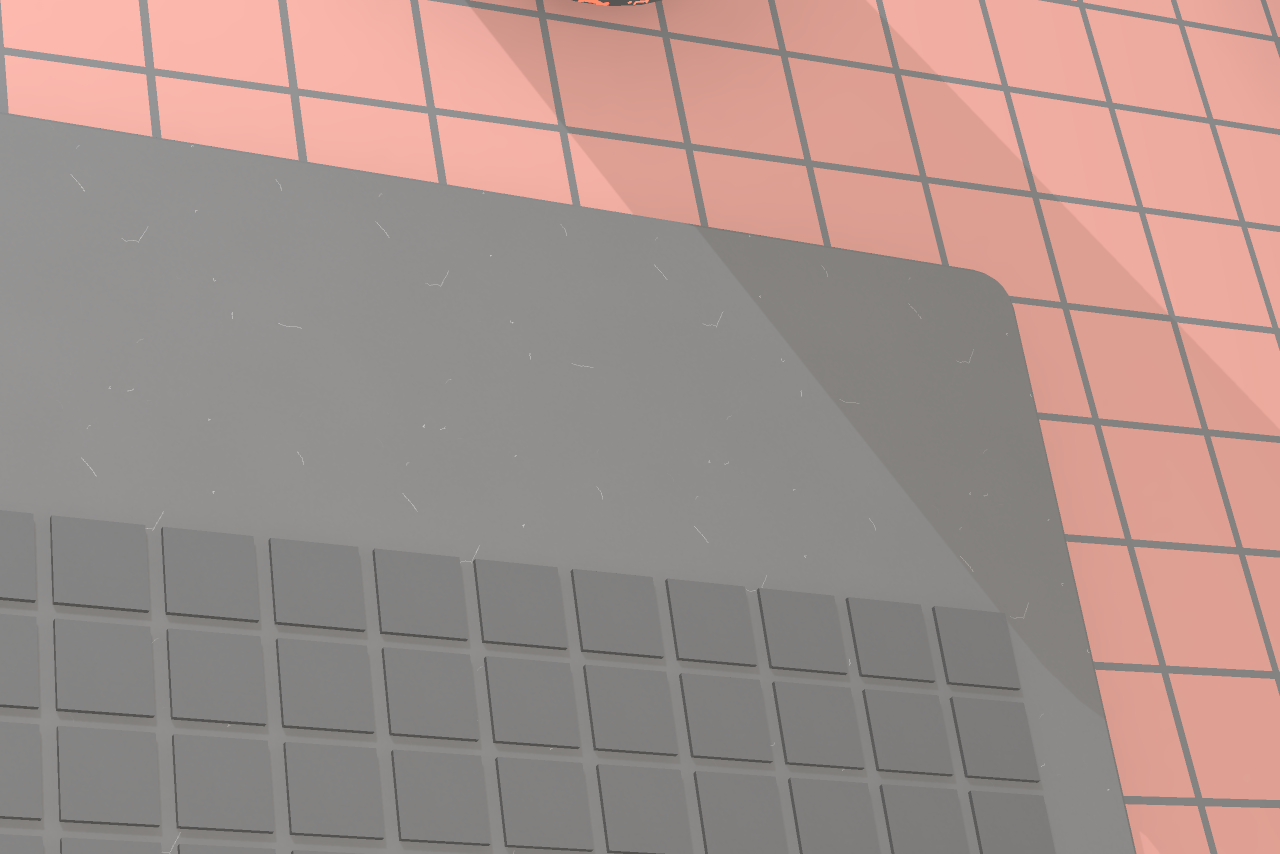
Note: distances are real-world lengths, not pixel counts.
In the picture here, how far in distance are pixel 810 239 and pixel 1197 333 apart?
9.7cm

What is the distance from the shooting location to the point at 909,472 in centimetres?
57.0

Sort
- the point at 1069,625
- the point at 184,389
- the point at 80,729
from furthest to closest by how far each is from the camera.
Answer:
the point at 1069,625 > the point at 184,389 > the point at 80,729

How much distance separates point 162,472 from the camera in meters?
0.49

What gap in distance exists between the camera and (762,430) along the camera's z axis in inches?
22.01

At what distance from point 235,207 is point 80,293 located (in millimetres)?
38

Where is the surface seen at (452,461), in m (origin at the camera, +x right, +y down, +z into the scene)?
(-0.034, 0.006, 0.523)

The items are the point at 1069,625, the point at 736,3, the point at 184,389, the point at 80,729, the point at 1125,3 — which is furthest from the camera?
the point at 1125,3

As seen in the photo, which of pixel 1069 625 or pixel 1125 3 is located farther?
pixel 1125 3

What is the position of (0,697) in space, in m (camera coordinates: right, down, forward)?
(-0.101, 0.043, 0.460)

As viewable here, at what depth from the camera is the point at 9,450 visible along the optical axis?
485 mm

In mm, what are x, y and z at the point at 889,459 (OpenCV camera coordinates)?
(49, 6, 570)

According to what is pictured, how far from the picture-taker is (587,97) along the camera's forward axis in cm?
60.0

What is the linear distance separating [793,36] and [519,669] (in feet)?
0.62

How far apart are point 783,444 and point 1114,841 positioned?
3.83 inches

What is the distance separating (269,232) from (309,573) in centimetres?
7.0

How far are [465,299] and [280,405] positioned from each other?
4.8 centimetres

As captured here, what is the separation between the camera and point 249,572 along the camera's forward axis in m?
0.49

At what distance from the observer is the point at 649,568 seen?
1.741 ft

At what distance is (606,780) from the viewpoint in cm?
50.2

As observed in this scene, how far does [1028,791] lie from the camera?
0.54 m

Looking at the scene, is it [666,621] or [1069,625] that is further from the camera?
[1069,625]

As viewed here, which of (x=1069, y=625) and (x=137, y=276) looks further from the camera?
(x=1069, y=625)
